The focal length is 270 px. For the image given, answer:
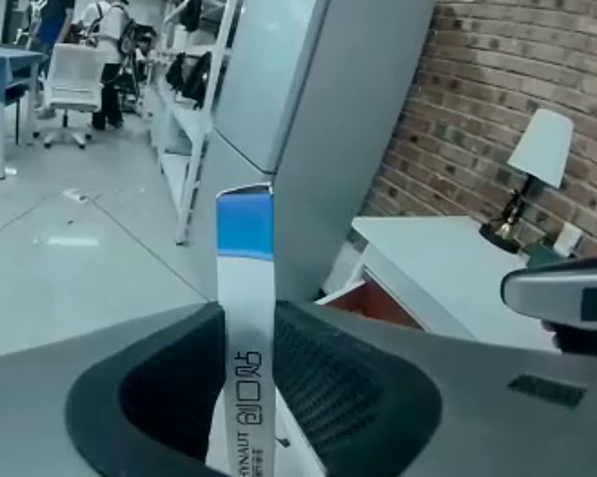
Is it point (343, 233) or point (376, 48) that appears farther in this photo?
point (343, 233)

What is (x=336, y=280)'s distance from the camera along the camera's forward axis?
8.011 ft

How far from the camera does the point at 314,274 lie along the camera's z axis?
2.35 meters

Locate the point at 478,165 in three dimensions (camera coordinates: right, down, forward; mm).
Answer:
(1157, -403, 1611)

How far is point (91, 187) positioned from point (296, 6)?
3.17 metres

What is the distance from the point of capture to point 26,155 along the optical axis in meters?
2.69

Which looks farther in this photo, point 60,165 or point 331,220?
point 60,165

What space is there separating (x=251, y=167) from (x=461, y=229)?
3.899 feet

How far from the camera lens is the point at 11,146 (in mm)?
2676

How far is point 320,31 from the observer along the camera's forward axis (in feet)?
3.69

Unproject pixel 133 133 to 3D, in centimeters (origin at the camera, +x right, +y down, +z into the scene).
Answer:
(-336.6, -206.3, 466.8)

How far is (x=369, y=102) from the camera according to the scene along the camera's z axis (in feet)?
5.20

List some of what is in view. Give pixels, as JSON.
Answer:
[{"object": "box", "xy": [245, 311]}]

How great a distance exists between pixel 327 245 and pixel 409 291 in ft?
4.18

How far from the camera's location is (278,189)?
5.141 feet

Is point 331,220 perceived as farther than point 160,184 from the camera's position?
No

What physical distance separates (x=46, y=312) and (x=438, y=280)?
2.31 metres

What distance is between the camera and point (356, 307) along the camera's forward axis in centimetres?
124.8
